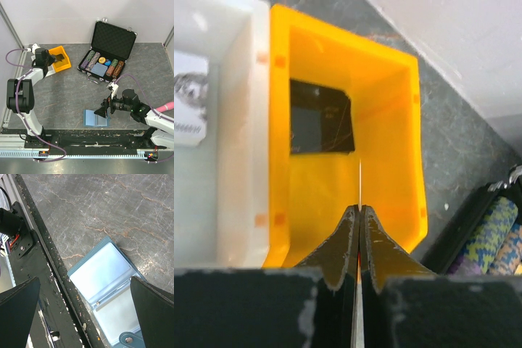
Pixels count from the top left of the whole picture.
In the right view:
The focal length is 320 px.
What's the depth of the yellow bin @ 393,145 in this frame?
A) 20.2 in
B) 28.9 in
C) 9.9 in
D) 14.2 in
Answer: C)
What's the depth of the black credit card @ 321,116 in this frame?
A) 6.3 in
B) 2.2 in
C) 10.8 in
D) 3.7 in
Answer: C)
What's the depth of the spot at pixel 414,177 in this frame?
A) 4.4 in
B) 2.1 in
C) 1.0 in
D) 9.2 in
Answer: D)
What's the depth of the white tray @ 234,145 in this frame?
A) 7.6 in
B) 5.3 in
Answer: A)
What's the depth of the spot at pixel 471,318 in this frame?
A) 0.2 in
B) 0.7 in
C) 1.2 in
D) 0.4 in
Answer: C)
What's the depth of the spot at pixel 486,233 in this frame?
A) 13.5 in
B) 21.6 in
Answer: A)
